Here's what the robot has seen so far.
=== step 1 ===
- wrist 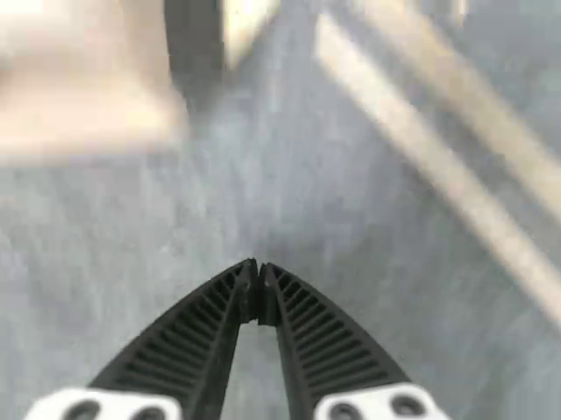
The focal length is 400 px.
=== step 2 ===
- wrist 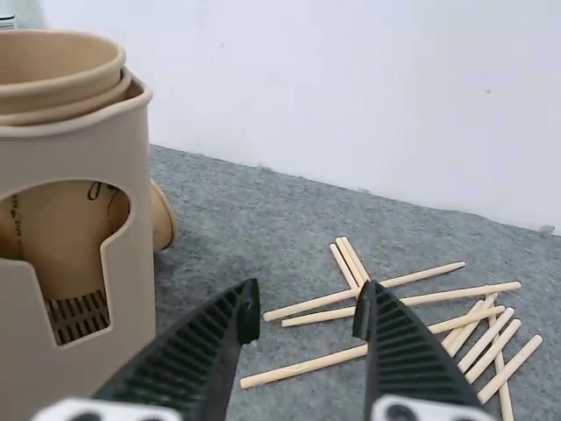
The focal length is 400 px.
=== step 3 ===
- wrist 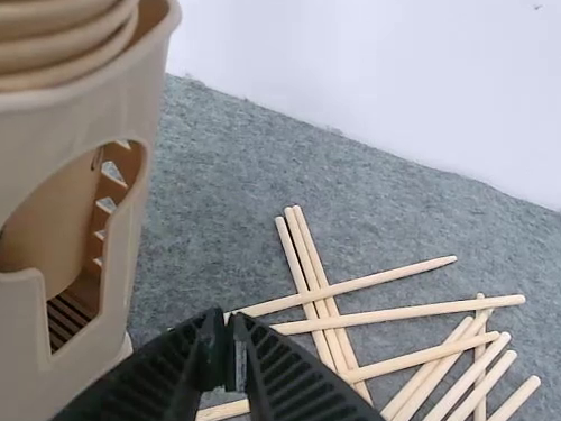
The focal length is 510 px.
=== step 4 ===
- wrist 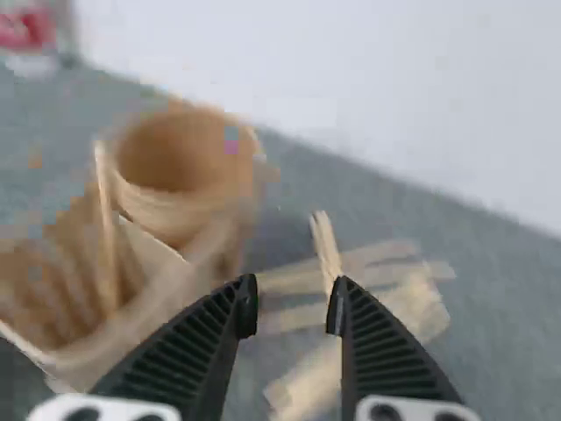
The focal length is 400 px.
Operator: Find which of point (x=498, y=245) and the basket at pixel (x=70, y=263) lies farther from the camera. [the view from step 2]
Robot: point (x=498, y=245)
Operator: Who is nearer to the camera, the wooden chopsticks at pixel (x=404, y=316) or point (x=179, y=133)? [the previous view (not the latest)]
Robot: the wooden chopsticks at pixel (x=404, y=316)
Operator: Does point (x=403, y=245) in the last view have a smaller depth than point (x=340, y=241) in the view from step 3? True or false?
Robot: false
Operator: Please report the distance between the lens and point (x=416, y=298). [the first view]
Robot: 15.1 cm
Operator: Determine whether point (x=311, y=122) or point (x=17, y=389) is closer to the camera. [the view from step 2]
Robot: point (x=17, y=389)
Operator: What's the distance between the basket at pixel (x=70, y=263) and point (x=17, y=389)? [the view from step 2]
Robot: 5.8 cm
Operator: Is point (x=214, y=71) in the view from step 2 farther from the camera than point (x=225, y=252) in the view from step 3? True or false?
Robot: true
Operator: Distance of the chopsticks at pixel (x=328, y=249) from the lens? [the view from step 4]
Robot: 41.4 cm
